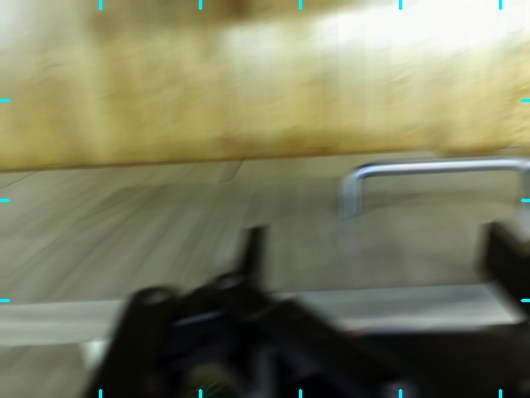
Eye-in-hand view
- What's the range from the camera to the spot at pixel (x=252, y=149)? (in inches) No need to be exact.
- 38 inches
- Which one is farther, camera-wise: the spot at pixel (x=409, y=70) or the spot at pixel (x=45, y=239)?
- the spot at pixel (x=409, y=70)
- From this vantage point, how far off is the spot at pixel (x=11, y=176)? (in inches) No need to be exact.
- 37 inches
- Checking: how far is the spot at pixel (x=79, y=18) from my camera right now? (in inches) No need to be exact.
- 35 inches
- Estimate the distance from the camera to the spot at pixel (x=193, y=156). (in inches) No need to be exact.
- 38 inches
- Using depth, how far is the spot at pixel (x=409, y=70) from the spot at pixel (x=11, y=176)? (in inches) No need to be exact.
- 36 inches
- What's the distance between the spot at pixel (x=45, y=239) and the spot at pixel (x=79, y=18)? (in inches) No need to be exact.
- 22 inches
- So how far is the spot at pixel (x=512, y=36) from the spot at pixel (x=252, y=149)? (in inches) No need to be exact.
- 25 inches
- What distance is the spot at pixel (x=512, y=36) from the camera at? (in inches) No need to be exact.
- 33 inches
